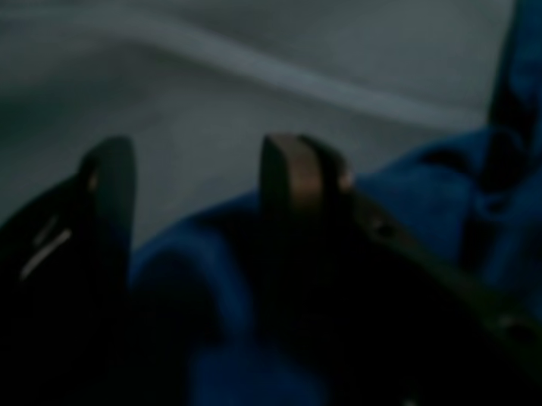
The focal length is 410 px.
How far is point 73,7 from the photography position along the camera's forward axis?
123mm

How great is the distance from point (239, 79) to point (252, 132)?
0.019m

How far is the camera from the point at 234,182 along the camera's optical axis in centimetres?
13.8

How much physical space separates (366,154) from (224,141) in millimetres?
55

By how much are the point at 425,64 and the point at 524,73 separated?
49mm

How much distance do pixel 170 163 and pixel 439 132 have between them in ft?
0.357

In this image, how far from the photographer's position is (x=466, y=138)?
0.579 ft

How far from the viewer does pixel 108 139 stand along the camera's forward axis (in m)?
0.123

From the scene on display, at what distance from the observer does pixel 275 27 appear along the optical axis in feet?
0.502

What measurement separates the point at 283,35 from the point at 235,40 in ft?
0.065

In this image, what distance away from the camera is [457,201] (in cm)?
16.1

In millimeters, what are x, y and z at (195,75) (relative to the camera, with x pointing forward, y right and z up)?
(137, -26, 43)

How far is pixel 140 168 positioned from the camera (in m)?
0.126

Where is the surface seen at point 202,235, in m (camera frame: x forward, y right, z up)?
(0.120, -0.021, -0.010)

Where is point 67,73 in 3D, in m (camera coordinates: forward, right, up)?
(0.120, -0.063, 0.040)

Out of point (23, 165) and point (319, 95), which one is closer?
point (23, 165)

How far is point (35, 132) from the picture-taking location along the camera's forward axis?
114 mm

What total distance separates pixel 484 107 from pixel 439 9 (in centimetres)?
4.6

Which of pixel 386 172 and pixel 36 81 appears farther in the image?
pixel 386 172

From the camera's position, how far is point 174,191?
12.9 centimetres
